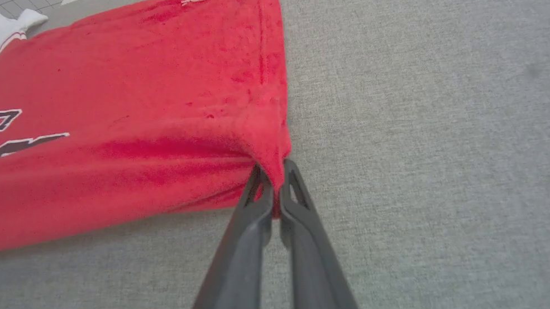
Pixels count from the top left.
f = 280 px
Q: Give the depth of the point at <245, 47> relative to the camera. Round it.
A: 0.20m
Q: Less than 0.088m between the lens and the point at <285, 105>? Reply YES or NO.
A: NO
